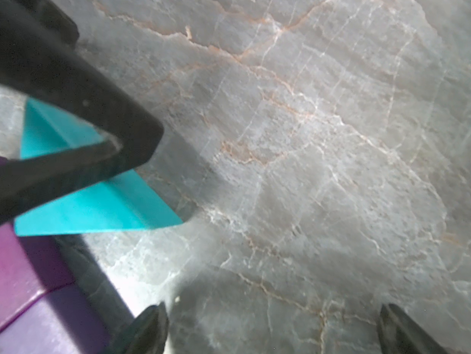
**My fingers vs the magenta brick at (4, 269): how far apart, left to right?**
left: 9.6 centimeters

